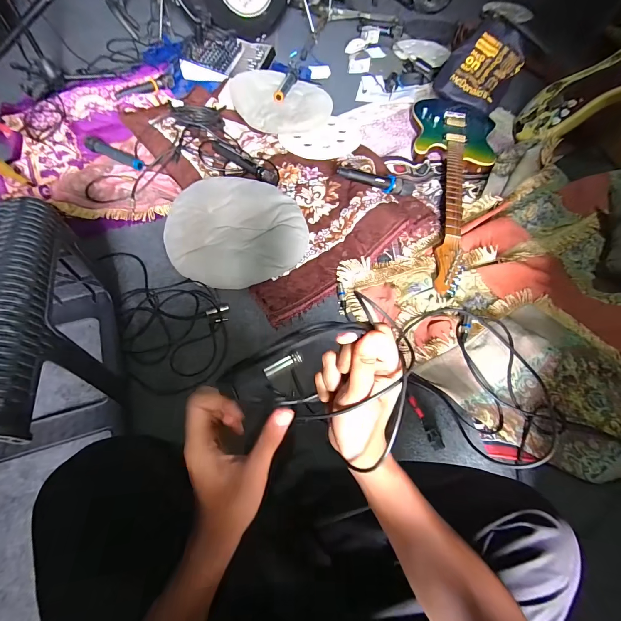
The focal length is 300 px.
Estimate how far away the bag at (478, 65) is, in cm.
113.2
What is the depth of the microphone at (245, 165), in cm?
96.0
